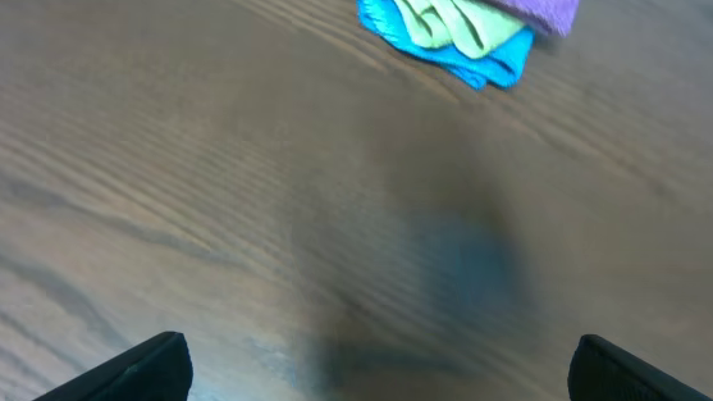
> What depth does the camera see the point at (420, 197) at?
27.9 cm
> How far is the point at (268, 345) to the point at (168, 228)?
9.2 cm
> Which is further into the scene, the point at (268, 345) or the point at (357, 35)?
The point at (357, 35)
